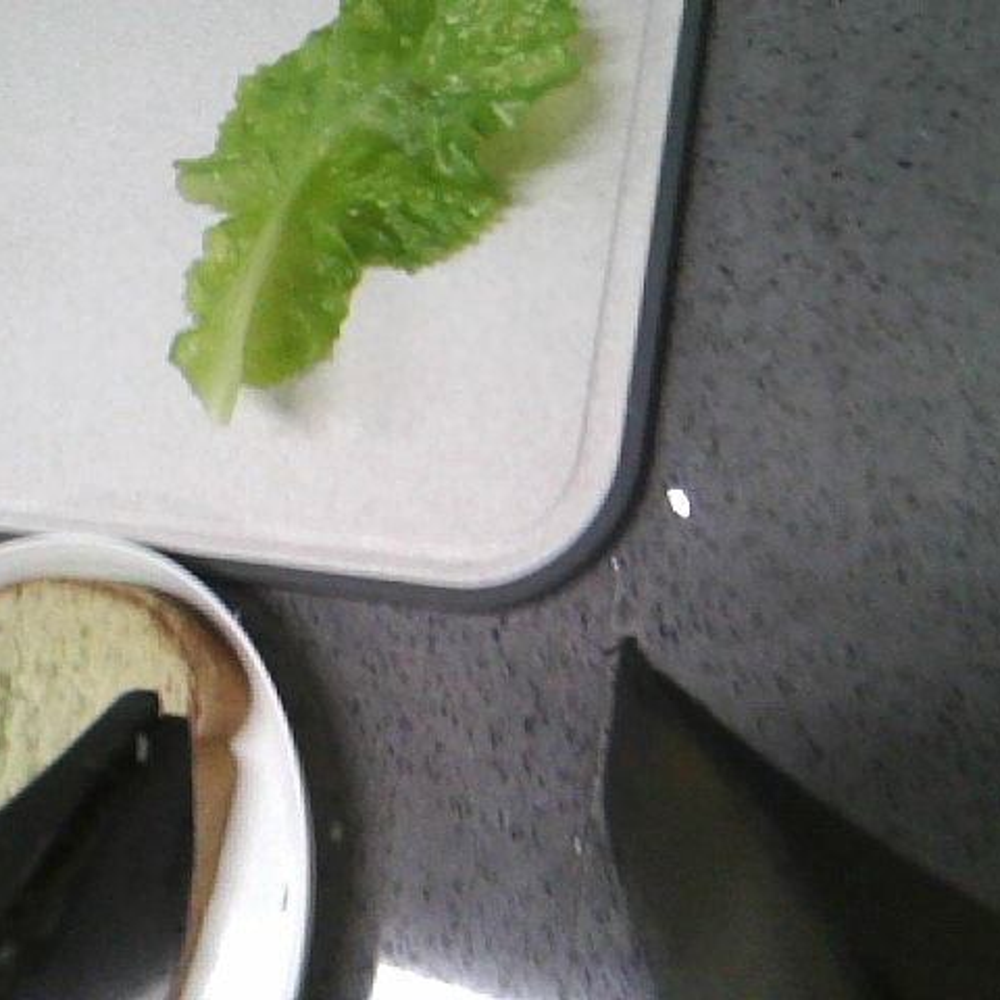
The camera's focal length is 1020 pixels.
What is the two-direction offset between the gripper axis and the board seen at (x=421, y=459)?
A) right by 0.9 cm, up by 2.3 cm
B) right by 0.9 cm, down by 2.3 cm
B
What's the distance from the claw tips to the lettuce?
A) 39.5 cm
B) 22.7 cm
B
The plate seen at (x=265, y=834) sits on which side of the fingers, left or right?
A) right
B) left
B
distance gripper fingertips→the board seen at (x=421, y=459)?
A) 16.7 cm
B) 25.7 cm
A
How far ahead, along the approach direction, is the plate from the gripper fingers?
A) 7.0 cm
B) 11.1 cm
B
